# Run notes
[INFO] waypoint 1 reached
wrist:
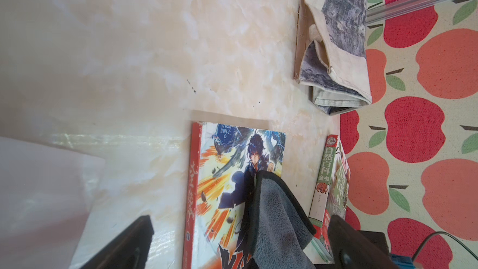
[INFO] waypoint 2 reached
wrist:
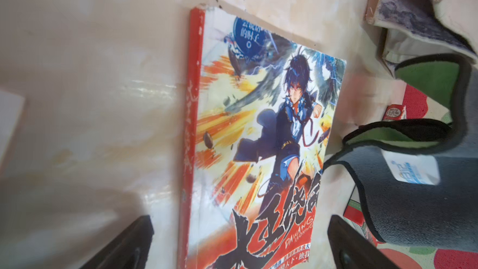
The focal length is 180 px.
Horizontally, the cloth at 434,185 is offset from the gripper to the right.
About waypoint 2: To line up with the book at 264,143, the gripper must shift right.
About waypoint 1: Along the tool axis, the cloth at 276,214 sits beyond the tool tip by 81 mm.
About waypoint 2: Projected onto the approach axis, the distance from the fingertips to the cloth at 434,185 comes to 64 mm.
